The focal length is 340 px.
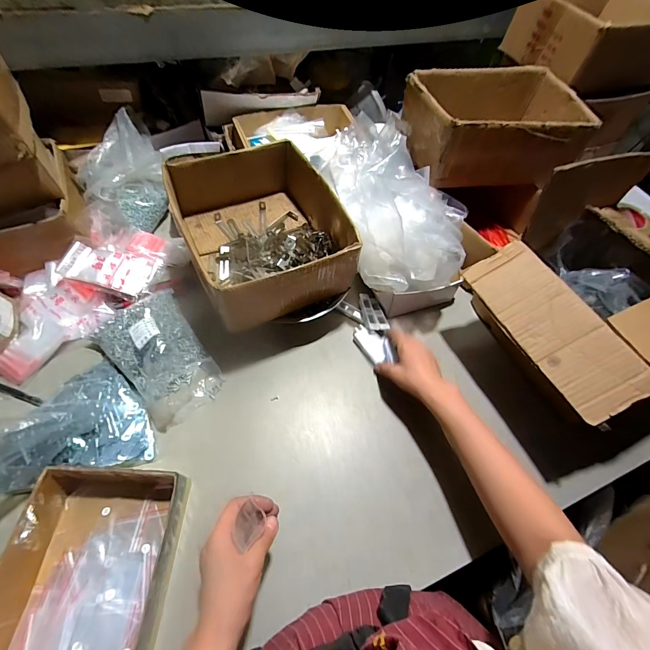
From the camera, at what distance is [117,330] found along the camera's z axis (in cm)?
56.3

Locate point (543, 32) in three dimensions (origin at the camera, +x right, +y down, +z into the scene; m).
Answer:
(0.474, -0.634, 0.727)

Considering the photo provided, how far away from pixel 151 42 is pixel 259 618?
40.57 inches

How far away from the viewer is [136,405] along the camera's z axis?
530 millimetres

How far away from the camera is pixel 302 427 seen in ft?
1.848

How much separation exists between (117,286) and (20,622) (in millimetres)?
487

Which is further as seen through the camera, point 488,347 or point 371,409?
point 488,347

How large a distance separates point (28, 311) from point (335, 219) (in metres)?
0.583

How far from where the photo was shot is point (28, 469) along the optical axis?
47.9 centimetres

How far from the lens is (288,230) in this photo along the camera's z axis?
699 mm

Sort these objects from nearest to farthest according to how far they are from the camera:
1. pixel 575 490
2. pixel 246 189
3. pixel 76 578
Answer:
1. pixel 76 578
2. pixel 575 490
3. pixel 246 189

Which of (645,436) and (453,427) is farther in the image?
(645,436)

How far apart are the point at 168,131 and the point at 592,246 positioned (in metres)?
0.944

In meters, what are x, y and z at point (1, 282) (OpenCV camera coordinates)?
(-0.578, -0.076, 0.599)

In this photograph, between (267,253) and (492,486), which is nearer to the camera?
(492,486)

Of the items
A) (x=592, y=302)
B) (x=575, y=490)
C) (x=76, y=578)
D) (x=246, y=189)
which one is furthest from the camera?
(x=246, y=189)

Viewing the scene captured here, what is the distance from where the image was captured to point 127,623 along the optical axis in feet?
1.336

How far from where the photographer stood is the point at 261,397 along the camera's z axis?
59.1cm

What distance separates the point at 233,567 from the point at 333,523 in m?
0.187

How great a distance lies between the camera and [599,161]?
503mm

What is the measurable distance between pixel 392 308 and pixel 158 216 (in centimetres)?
55.5

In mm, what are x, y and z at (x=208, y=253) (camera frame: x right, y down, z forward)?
(-223, -137, 641)

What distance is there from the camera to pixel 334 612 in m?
0.371
